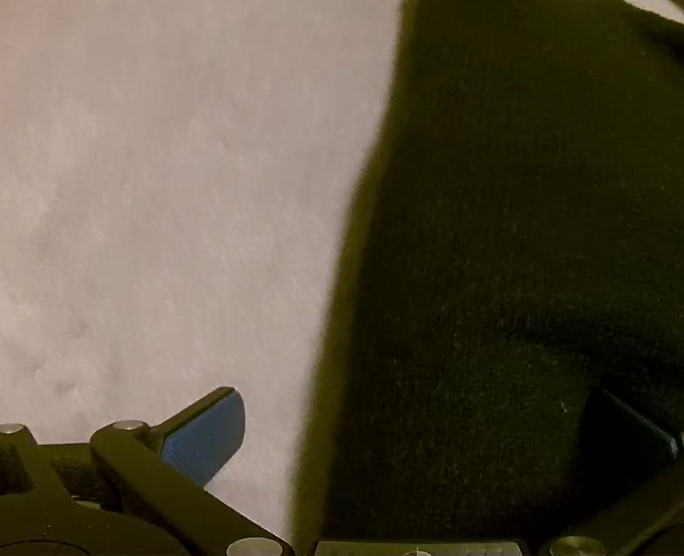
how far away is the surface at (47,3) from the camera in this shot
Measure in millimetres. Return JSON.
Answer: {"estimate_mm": 189}
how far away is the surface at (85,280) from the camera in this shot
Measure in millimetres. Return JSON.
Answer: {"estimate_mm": 166}
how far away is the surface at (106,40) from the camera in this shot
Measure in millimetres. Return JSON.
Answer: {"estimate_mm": 193}
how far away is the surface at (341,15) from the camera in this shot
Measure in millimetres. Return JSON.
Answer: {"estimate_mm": 231}
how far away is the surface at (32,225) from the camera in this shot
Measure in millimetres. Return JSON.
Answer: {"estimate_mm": 165}
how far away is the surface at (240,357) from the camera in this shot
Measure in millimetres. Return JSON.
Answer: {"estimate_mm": 173}
